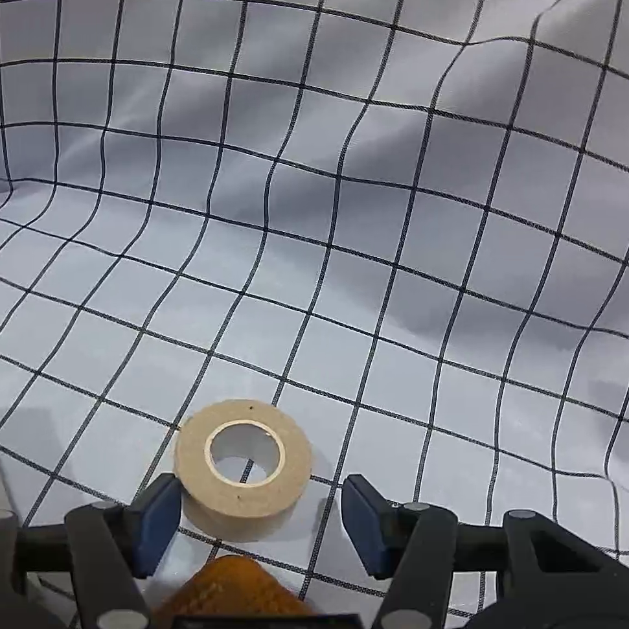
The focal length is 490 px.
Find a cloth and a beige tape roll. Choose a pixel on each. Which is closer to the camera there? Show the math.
Cloth: at (447, 201), depth ≈ 18.1 cm
Beige tape roll: at (246, 429), depth ≈ 14.2 cm
Comparison: 14.2 < 18.1
Closer: beige tape roll
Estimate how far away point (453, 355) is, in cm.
21.6
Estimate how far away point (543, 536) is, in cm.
7.6
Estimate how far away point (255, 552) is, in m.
0.16
